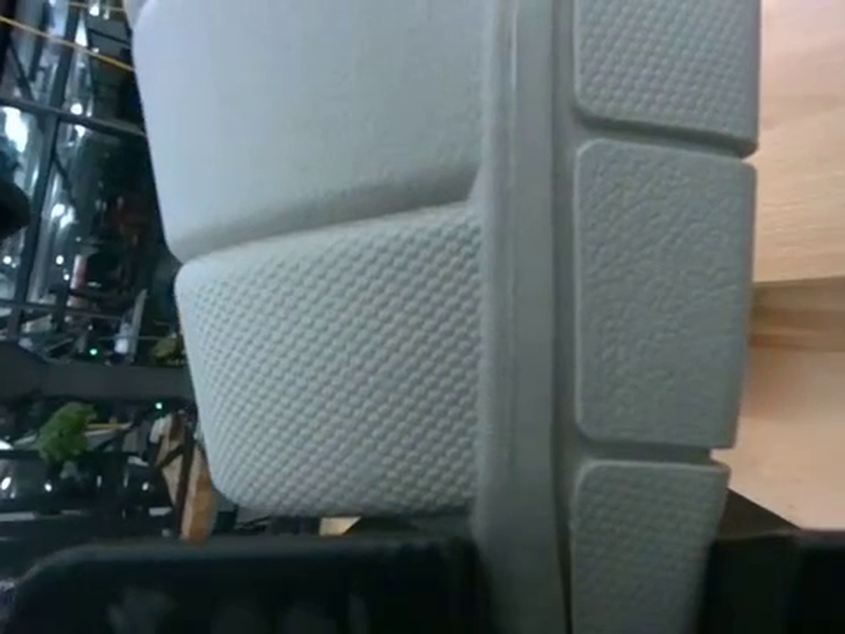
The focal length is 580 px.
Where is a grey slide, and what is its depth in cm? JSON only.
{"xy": [455, 176], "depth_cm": 6.5}
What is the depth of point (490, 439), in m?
0.065
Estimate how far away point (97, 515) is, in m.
2.168
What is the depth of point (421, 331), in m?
0.065
